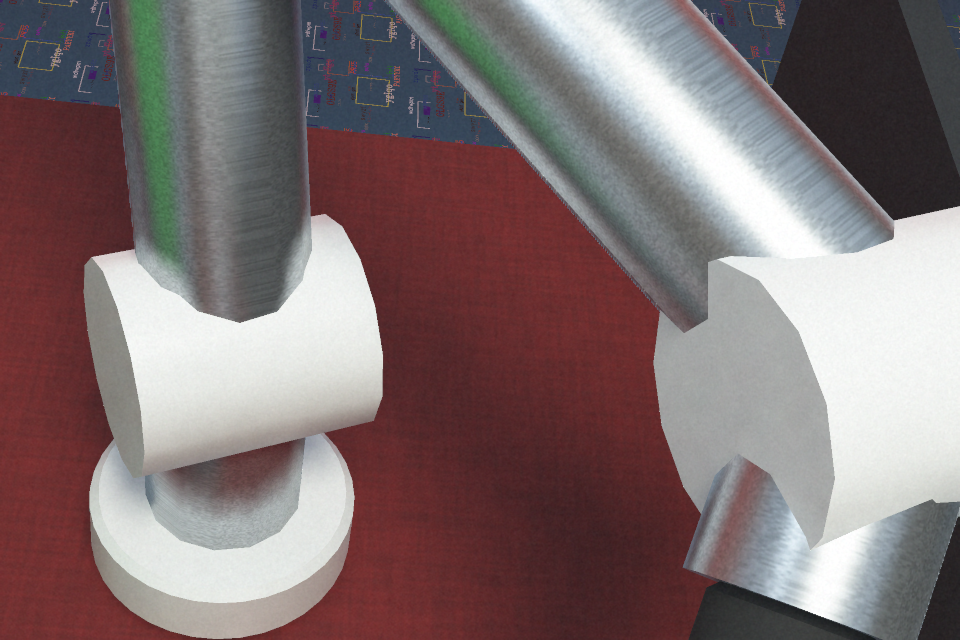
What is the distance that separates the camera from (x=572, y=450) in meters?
0.788

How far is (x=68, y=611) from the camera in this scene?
68.2cm

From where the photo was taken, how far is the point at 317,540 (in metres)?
0.684

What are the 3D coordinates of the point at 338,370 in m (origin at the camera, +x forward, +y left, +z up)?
(0.607, 0.054, -0.019)

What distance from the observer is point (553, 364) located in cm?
82.8

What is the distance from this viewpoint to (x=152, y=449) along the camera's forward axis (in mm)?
588

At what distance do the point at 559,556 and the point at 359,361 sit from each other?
0.183 metres

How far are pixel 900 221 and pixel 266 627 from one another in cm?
35.1

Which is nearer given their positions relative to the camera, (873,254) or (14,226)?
(873,254)

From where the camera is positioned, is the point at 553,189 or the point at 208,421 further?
the point at 208,421

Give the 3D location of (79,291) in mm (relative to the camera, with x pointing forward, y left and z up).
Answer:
(815, 206, 15)

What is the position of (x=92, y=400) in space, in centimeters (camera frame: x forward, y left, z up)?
(76.6, 18.8, -3.9)

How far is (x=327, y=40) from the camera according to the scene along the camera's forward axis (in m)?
2.520

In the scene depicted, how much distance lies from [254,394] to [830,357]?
26.0 cm

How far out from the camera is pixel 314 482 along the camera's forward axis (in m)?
0.706

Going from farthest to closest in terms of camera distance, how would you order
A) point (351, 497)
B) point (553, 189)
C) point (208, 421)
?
point (351, 497) → point (208, 421) → point (553, 189)

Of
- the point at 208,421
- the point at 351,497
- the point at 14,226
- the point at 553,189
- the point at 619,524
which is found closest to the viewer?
the point at 553,189

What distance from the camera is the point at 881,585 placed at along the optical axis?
41.9cm

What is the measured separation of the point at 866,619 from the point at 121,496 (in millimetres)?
372

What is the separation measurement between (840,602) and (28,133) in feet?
2.037

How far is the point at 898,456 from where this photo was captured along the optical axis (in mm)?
409

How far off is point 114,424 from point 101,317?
0.049 meters

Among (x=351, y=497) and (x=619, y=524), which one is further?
(x=619, y=524)
